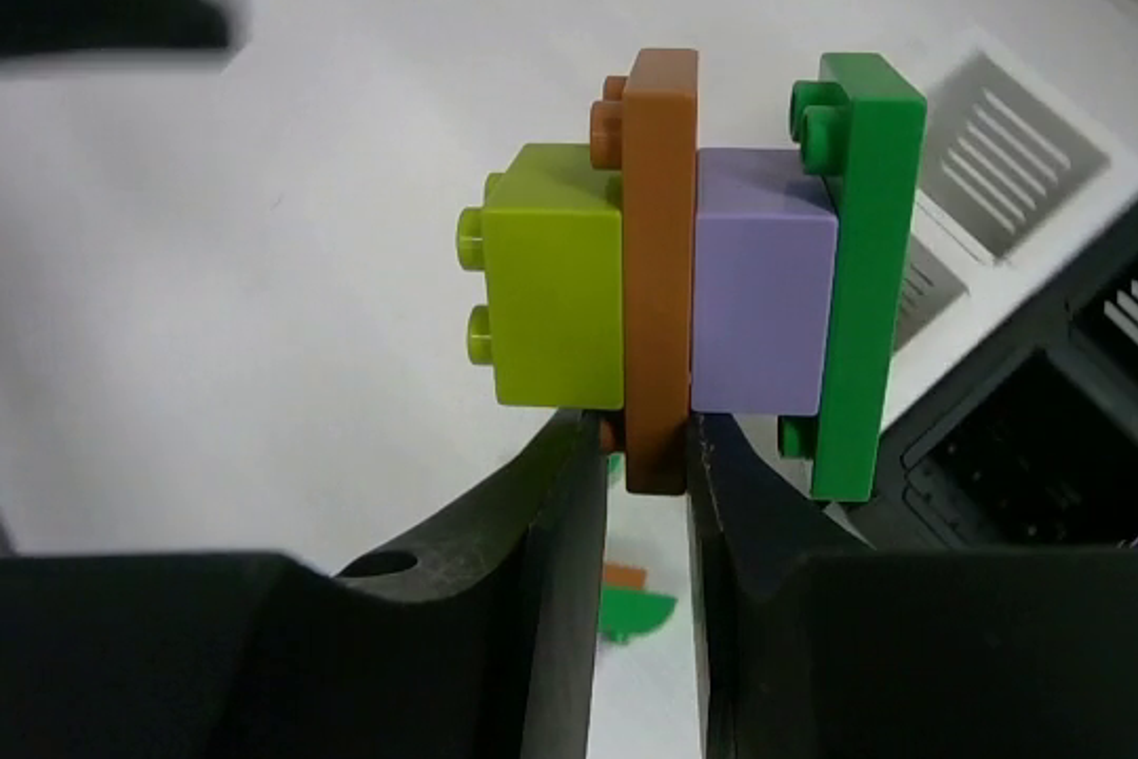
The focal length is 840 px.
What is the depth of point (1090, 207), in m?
0.340
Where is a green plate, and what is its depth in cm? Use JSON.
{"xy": [858, 277], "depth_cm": 11.5}
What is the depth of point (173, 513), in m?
0.410
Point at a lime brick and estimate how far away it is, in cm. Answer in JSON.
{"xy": [553, 277], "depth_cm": 11.6}
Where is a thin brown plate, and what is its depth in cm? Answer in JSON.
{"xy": [660, 266], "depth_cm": 11.4}
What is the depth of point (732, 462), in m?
0.104
